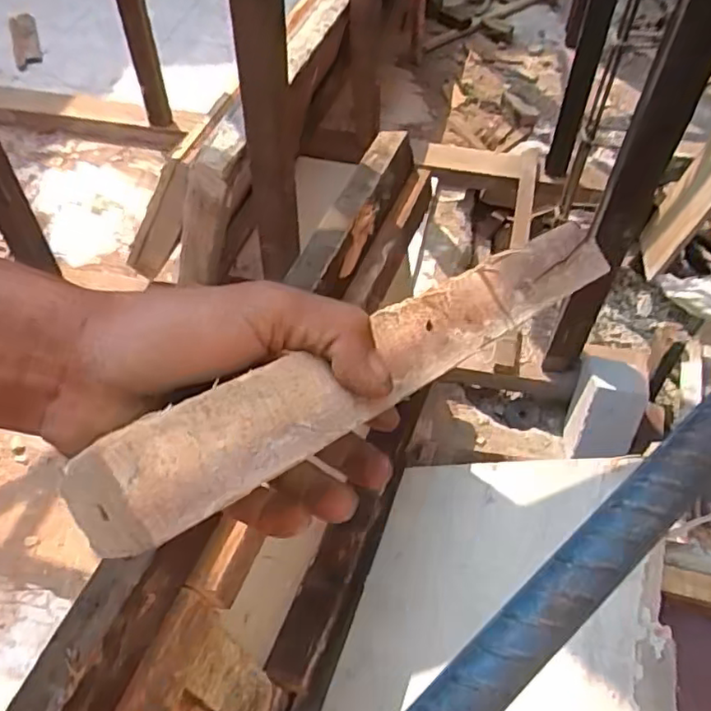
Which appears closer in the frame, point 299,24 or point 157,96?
point 299,24

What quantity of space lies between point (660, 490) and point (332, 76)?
1.921 metres

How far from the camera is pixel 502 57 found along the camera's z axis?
2387 mm

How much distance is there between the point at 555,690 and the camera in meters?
0.689

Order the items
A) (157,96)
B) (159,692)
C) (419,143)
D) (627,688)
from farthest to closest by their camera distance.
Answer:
(419,143) → (157,96) → (627,688) → (159,692)

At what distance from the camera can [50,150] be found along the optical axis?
1.885 m

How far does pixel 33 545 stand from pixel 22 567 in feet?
0.136

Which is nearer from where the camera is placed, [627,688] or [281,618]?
[627,688]

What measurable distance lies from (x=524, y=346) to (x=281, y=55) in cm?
73.5

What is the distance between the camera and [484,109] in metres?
2.068

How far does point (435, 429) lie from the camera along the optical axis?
132.9cm

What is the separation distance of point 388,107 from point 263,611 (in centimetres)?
173.9

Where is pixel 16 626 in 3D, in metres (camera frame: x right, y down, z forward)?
(-0.575, 0.460, 1.057)

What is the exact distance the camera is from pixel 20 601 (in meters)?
1.083

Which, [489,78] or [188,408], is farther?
[489,78]

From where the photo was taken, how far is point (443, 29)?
8.322 feet

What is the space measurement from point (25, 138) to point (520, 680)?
2164mm

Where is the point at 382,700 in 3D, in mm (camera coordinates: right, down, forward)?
(34, 445, 801)

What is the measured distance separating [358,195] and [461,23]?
2.097 meters

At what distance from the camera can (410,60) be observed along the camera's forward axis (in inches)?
90.88

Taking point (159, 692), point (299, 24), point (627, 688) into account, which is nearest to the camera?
point (159, 692)

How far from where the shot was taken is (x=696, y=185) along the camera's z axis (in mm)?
1605

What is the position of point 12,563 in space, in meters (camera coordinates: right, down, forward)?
(-0.620, 0.376, 1.125)
